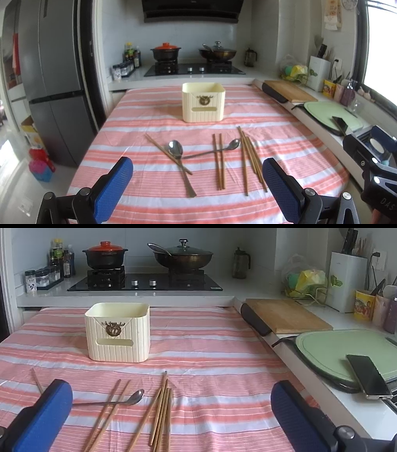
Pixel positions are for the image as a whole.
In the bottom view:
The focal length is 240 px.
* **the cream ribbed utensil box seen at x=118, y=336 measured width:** 16.6 centimeters.
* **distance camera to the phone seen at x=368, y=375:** 36.7 centimeters.
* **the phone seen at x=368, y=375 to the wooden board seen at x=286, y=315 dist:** 39.4 centimeters.
